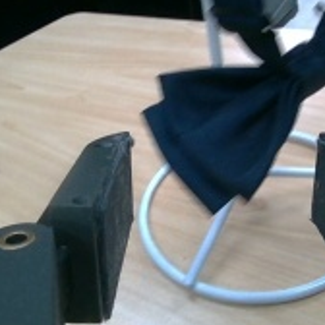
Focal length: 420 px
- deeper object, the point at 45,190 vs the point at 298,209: the point at 45,190
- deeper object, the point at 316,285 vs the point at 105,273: the point at 316,285
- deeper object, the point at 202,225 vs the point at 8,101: the point at 8,101
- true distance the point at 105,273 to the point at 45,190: 231 millimeters
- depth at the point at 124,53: 462 millimeters
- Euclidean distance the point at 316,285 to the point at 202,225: 72 millimeters
